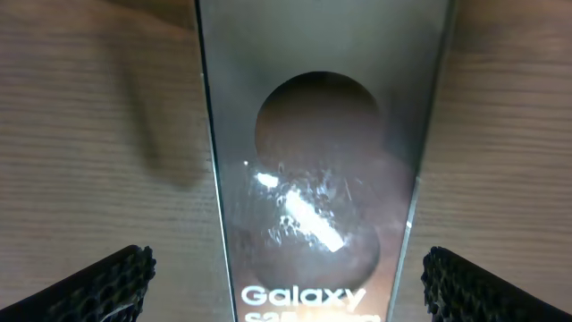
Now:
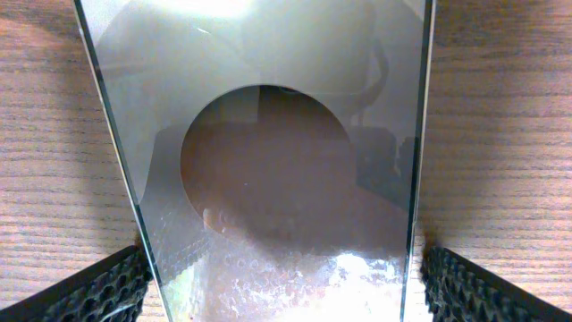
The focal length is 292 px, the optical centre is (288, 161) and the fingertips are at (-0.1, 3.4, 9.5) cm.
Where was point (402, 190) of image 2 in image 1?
[409, 155]
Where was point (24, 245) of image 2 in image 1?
[110, 187]
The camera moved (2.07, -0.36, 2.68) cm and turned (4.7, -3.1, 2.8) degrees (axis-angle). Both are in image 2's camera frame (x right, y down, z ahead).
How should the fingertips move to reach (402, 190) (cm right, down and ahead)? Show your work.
In image 1: (409, 155)
Lens distortion: small
Without the rotation = (409, 155) rotated by (-4.7, 3.1, -2.8) degrees = (428, 173)
Shift in x = 428 - 402 = 26 px
Pixels from centre = 428 - 288 = 140 px
Depth = (focal length × move right - pixels from centre × move ahead) / shift = (292 × 2.07 - 140 × 2.68) / 26 = (604.44 - 375.2) / 26 = 229.24 / 26 = 8.8 cm
Right of the camera = (x - centre x) × depth / focal length = (402 - 288) × 8.8 / 292 = 3.4 cm
Down from the camera = (y - centre y) × depth / focal length = (190 - 161) × 8.8 / 292 = 0.9 cm
Offset = (right, down, depth) - fingertips = (3.4, 0.9, 8.8) - (-0.1, 3.4, 9.5) = (3.5, -2.5, -0.7) cm
Would closing now pinch that exact spot? no
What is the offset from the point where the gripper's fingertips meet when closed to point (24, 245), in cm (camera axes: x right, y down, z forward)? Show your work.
In image 1: (110, 187)
Lens distortion: small
Without the rotation = (110, 187) rotated by (-4.7, 3.1, -2.8) degrees = (131, 218)
Shift in x = 131 - 24 = 107 px
Pixels from centre = 131 - 288 = -157 px
Depth = (focal length × move right - pixels from centre × move ahead) / shift = (292 × 2.07 - (-157) × 2.68) / 107 = (604.44 - (-420.76)) / 107 = 1025.2 / 107 = 9.6 cm
Right of the camera = (x - centre x) × depth / focal length = (24 - 288) × 9.6 / 292 = -8.7 cm
Down from the camera = (y - centre y) × depth / focal length = (245 - 161) × 9.6 / 292 = 2.8 cm
Offset = (right, down, depth) - fingertips = (-8.7, 2.8, 9.6) - (-0.1, 3.4, 9.5) = (-8.6, -0.6, 0.1) cm
Would closing now pinch that exact spot? no
